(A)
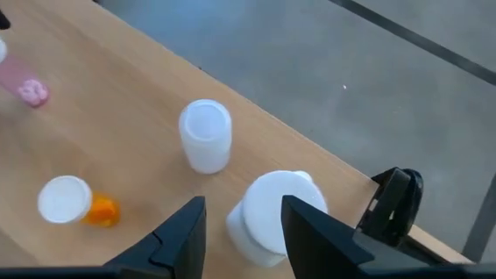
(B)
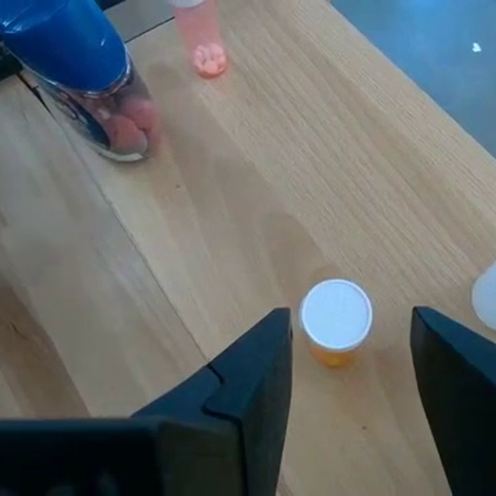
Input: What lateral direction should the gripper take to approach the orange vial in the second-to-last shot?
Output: left
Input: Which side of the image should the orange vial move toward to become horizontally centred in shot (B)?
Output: left
